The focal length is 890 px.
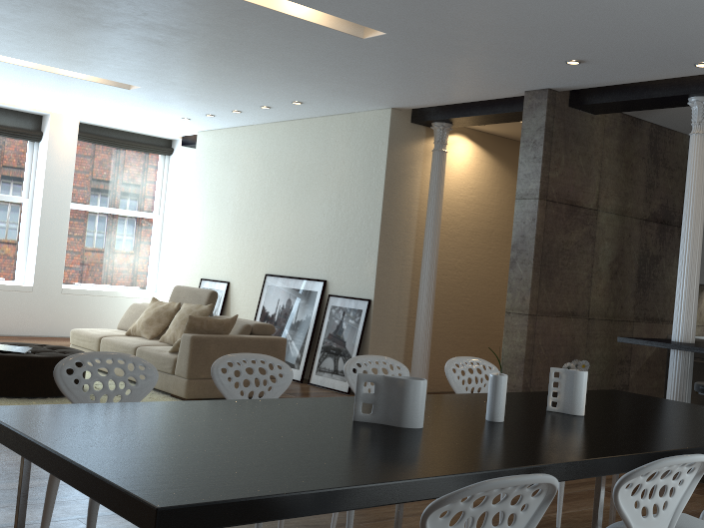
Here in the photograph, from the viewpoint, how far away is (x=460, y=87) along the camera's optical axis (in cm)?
792

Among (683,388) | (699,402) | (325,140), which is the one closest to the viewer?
(683,388)

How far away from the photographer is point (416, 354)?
919cm

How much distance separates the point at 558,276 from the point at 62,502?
485cm

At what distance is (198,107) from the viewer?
10322mm

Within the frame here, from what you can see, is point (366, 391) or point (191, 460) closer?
point (191, 460)

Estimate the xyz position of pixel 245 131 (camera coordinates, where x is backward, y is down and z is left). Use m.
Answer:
(-11.35, -1.70, 1.37)

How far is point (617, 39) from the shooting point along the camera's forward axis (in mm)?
5967

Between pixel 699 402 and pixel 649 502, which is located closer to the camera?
pixel 649 502

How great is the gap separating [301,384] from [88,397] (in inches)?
241

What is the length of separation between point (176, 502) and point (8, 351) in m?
5.79

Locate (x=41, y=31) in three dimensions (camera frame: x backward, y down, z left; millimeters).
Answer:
(-7387, -1928, 2570)

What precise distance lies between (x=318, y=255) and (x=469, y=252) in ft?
5.66

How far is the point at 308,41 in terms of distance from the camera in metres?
6.84

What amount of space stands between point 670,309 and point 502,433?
6546mm

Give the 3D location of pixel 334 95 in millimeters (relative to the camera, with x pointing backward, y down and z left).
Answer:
(-8846, -1690, 179)

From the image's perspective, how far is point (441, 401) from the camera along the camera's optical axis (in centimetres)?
376

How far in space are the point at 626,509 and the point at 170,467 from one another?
3.94ft

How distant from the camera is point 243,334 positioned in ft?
26.7

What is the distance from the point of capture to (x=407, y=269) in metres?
9.46

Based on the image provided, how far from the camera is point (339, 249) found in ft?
31.8

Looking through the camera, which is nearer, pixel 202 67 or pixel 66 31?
pixel 66 31

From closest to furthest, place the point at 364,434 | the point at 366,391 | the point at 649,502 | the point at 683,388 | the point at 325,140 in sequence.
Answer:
the point at 649,502 < the point at 364,434 < the point at 366,391 < the point at 683,388 < the point at 325,140
